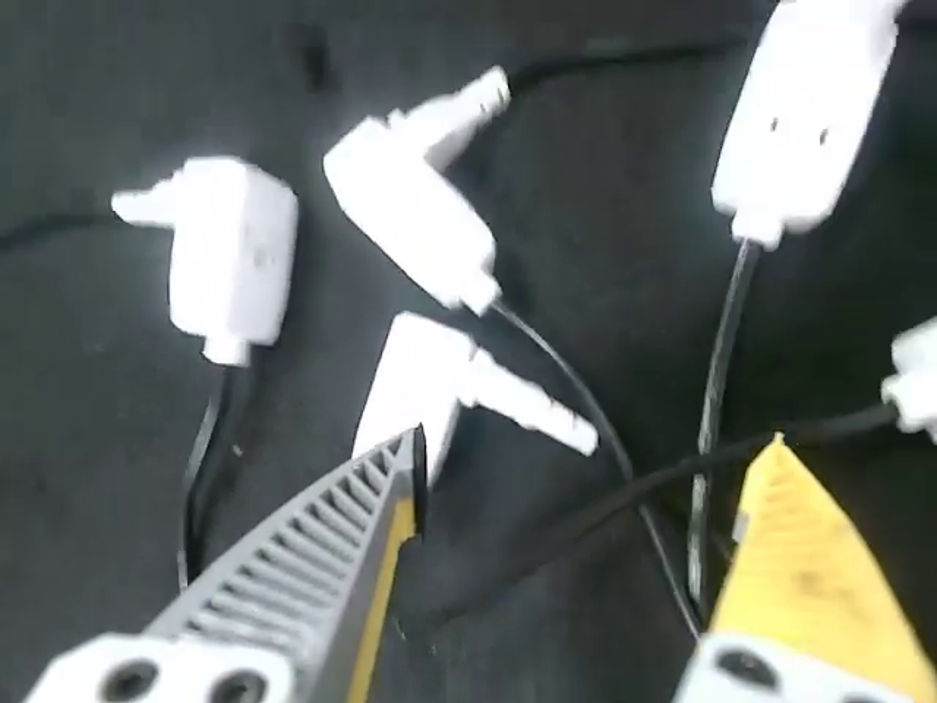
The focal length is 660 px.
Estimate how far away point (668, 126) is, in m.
0.190
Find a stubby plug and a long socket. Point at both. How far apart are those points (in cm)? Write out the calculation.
Stubby plug: pixel (227, 257), depth ≈ 18.5 cm
Long socket: pixel (804, 110), depth ≈ 16.2 cm
Gap in the image plane ≈ 15.1 cm
Depth gap = 18.5 − 16.2 = 2.3 cm
Straight-line distance = √(gap in the image plane² + depth gap²) = √(15.1² + 2.3²) = 15.3 cm
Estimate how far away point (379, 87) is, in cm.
20.8
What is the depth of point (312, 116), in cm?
21.2
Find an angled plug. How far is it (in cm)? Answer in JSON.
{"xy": [412, 213], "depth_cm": 17.6}
